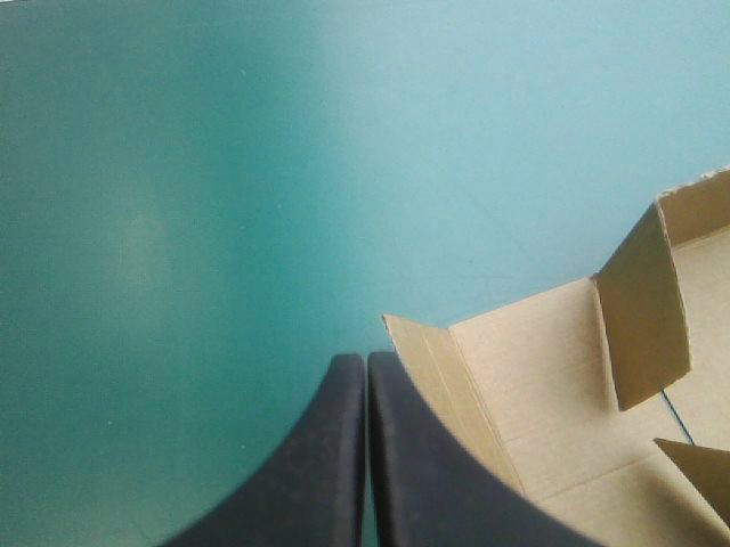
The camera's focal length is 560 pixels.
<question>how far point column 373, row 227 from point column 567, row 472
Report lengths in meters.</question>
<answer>0.190 meters</answer>
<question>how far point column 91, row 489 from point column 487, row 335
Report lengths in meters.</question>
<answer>0.252 meters</answer>
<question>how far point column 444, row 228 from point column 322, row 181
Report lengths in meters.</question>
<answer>0.094 meters</answer>
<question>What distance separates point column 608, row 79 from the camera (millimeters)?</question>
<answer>433 millimeters</answer>
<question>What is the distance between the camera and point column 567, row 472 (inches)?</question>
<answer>12.4 inches</answer>
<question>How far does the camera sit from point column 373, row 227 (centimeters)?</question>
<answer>39.2 centimeters</answer>
